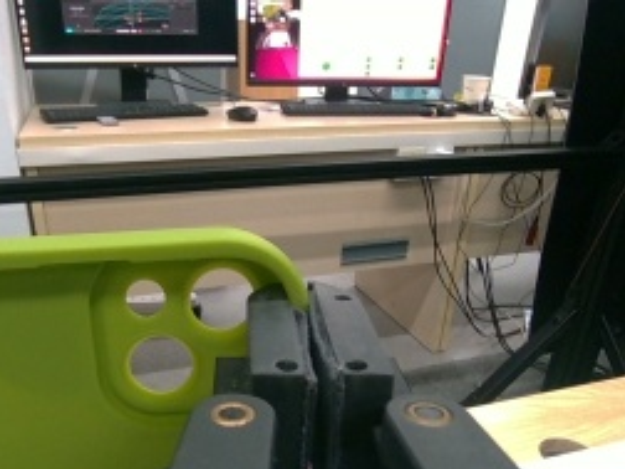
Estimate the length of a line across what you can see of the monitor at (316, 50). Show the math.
Actual size ≈ 62.3 cm
Edges: (246, 50), (445, 50)
Size in pixels = 445 − 246 = 199 px
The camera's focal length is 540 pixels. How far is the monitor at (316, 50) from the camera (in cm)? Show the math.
Distance from the camera = focal length × actual size ÷ size in pixels = 540 × 62.3 ÷ 199 = 169.1 cm
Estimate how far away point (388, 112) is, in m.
1.563
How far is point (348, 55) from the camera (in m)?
1.656
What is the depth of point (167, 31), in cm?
152.9
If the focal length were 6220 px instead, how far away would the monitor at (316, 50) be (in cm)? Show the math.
Distance from the camera = focal length × actual size ÷ size in pixels = 6220 × 62.3 ÷ 199 = 1947.3 cm
